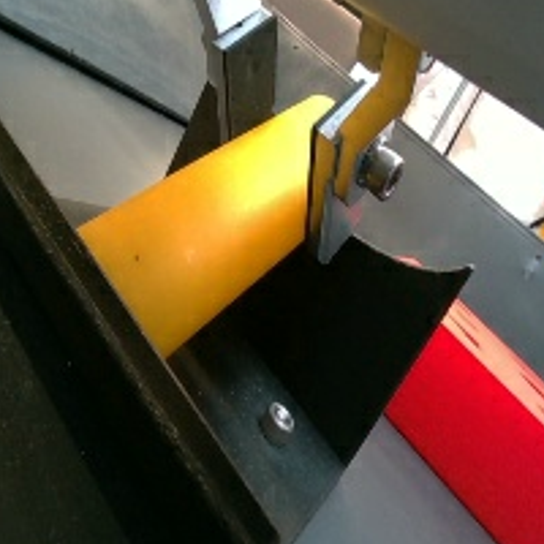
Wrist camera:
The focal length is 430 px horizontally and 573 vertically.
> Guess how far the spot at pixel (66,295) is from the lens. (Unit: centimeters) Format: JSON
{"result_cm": 7.8}
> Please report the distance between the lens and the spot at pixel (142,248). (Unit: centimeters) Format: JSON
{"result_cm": 10.3}
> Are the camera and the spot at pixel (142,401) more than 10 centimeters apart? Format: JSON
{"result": false}
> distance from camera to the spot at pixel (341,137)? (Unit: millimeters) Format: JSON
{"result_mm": 107}
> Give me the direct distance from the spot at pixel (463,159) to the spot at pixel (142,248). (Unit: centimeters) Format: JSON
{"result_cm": 60.3}
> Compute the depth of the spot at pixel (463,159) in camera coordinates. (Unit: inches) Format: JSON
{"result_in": 24.0}
